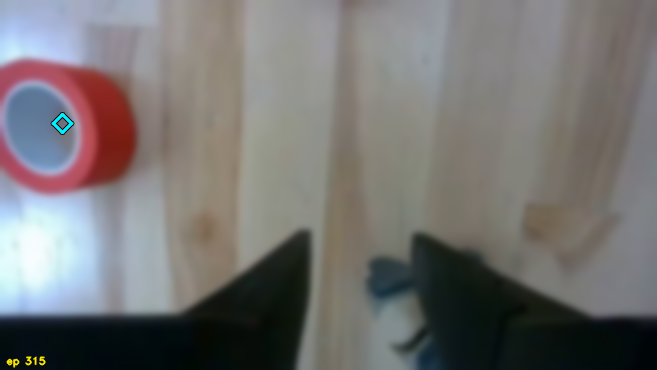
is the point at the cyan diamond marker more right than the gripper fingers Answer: no
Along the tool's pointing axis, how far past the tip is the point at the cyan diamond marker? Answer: 0.081 m
